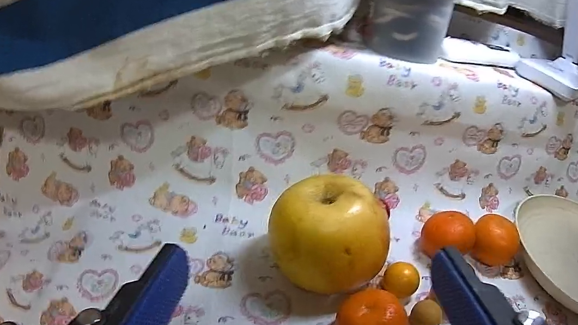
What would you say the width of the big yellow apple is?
0.082 metres
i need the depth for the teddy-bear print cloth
0.274 metres
